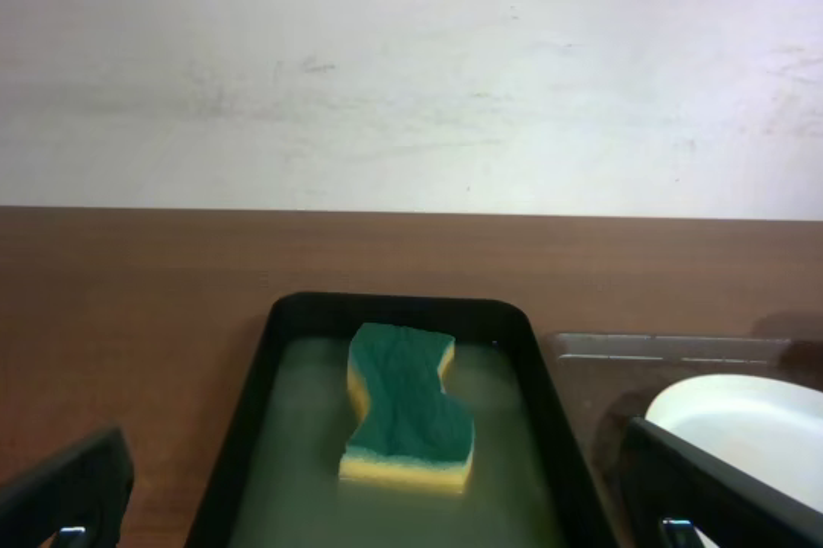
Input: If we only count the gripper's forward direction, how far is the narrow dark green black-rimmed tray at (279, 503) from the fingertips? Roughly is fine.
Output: ~11 centimeters.
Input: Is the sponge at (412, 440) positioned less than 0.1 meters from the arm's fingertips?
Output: No.
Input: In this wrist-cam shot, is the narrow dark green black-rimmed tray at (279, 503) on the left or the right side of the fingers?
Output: Left.
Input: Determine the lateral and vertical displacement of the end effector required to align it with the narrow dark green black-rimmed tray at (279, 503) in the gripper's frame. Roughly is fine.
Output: Left by 5 centimeters and down by 15 centimeters.
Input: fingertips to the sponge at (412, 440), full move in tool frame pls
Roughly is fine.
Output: Right by 2 centimeters, down by 13 centimeters and forward by 13 centimeters.
